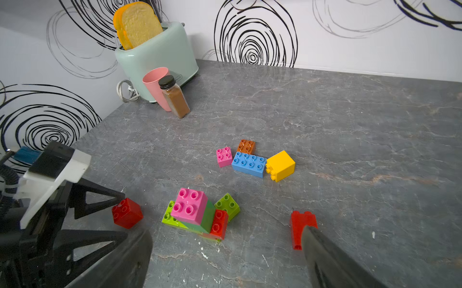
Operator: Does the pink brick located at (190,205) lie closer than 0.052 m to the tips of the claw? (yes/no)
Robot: no
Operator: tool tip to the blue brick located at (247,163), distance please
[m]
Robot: 0.224
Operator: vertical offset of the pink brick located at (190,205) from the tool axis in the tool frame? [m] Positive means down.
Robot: 0.050
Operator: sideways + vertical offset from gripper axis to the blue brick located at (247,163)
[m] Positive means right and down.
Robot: (0.040, 0.086)
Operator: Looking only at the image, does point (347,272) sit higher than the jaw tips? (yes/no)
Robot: no
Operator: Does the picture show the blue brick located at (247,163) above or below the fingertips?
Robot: above
